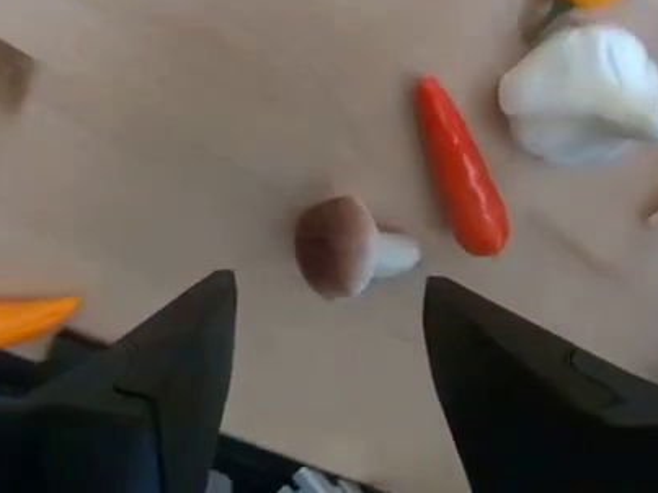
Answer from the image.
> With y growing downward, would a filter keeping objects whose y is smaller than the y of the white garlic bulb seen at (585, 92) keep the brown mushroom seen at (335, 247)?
No.
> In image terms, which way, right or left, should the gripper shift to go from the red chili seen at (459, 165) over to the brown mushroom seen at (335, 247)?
Left.
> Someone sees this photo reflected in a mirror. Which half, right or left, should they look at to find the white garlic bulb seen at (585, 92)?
Left.
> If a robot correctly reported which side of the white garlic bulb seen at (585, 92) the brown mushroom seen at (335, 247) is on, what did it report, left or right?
Left.
